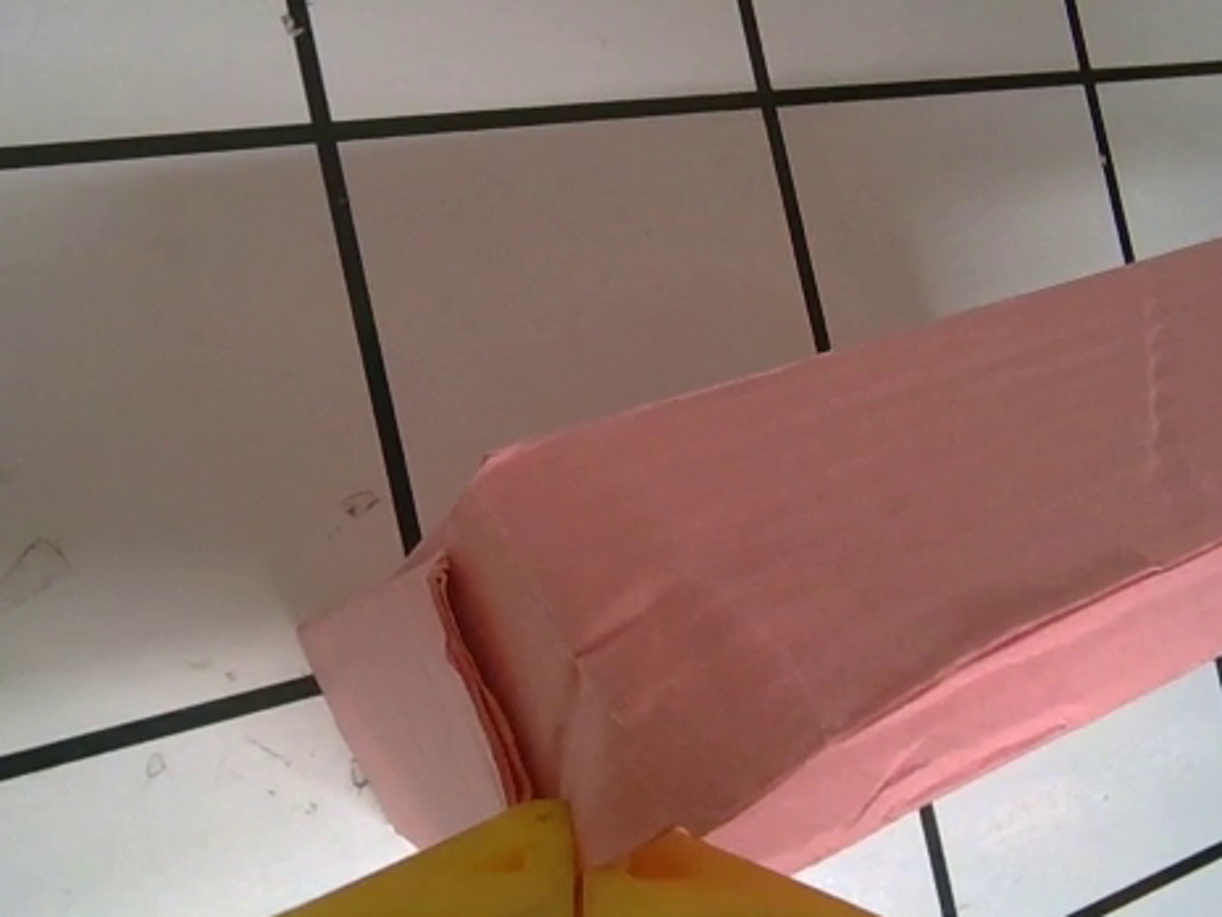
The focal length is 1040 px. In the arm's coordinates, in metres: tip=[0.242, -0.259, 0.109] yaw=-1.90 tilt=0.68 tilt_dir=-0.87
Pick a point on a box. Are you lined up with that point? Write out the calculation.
Box: at (905, 558)
Where the gripper would land if it went straight down: (382, 750)
Error right in the picture ≈ 0.026 m
Error up in the picture ≈ 0.028 m
Picture right, in the arm's axes = (cos(yaw), sin(yaw)) = (cos(-1.90), sin(-1.90)) = (-0.323, -0.946)
Picture up, in the arm's axes = (-sin(yaw), cos(yaw)) = (0.946, -0.323)
Move = error right × picture right + error up × picture up = 0.026 × (-0.323, -0.946) + 0.028 × (0.946, -0.323) = (0.018, -0.034) m
Target = tip + move = (0.242, -0.259) + (0.018, -0.034) = (0.260, -0.293) m
Distance to move = √(0.018² + (-0.034)²) = 0.038 m
Lined up (within 0.02 m)? 0.038 ≥ 0.02, so no
